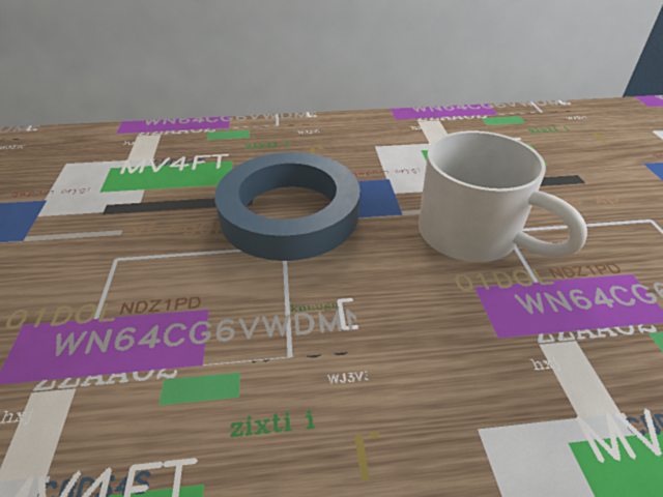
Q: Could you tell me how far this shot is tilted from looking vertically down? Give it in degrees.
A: 48
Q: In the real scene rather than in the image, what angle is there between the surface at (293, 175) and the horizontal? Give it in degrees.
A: 90
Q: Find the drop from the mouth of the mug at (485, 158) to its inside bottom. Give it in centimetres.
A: 5.9
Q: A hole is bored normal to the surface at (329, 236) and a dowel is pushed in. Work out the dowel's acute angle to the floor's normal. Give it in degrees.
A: 90
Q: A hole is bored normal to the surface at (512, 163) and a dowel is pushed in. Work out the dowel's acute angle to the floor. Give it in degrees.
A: 1
